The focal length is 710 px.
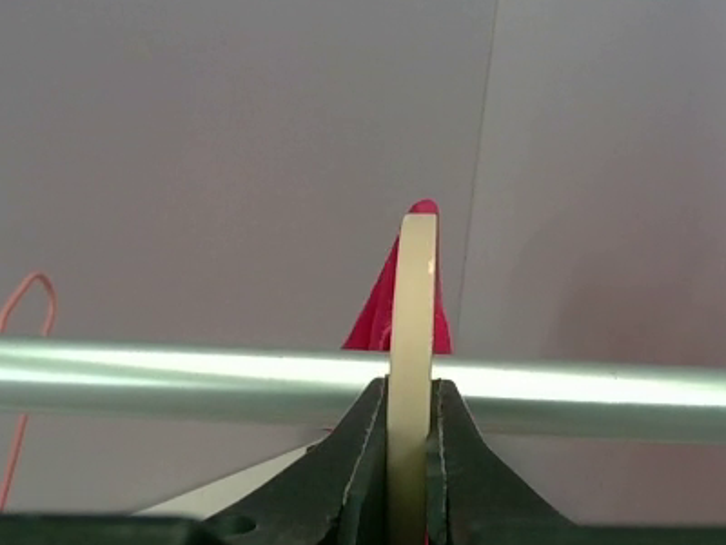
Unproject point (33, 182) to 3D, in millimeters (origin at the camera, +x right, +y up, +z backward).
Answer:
(-208, 56, -479)

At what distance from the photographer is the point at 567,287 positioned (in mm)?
552

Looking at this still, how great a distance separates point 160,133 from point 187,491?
0.397m

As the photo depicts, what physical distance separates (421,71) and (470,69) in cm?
4.5

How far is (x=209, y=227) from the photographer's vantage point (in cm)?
55.5

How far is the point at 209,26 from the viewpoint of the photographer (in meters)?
0.469

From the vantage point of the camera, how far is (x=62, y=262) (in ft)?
1.708

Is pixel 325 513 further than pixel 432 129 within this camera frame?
No

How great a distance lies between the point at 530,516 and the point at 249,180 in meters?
0.488

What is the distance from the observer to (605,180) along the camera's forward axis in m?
0.477

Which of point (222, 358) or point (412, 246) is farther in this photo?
point (222, 358)

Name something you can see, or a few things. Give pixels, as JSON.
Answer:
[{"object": "hanger", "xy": [416, 344]}]

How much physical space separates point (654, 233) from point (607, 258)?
2.17 inches

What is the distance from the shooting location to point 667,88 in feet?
1.332

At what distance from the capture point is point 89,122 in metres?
0.472

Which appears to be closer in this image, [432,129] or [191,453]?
[432,129]

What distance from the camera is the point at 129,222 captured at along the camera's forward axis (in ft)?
1.717

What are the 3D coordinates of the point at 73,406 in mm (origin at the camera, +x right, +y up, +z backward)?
(-71, -33, -182)
